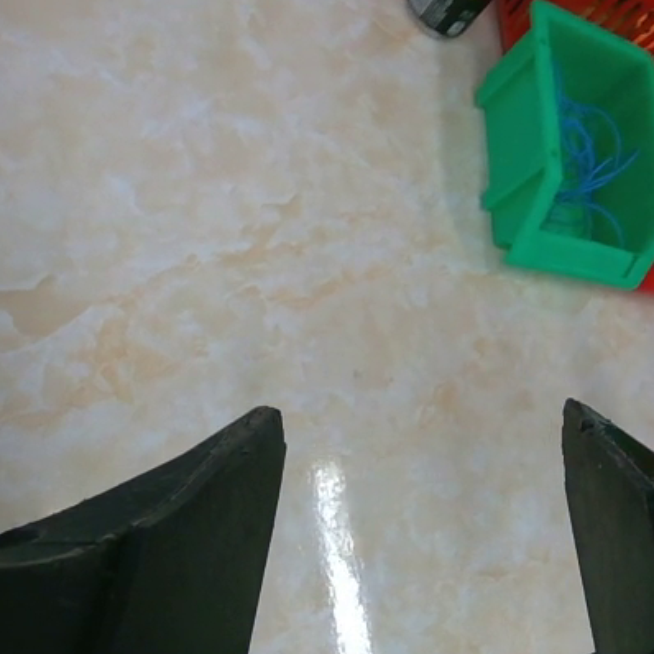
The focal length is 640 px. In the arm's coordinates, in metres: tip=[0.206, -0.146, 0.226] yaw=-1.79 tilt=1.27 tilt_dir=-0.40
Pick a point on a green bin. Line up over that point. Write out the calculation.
Green bin: pixel (607, 73)
Going straight down, the gripper lands at: (214, 501)
Error right in the picture ≈ 0.249 m
Error up in the picture ≈ 0.328 m
Picture right, in the arm's axes = (cos(yaw), sin(yaw)) = (cos(-1.79), sin(-1.79)) = (-0.217, -0.976)
Picture up, in the arm's axes = (-sin(yaw), cos(yaw)) = (0.976, -0.217)
Move = error right × picture right + error up × picture up = 0.249 × (-0.217, -0.976) + 0.328 × (0.976, -0.217) = (0.266, -0.314) m
New position = tip + move = (0.206, -0.146) + (0.266, -0.314) = (0.472, -0.460) m
Length of the move = √(0.266² + (-0.314)²) = 0.412 m
Lined up before moving (within 0.02 m)? 0.412 ≥ 0.02, so no
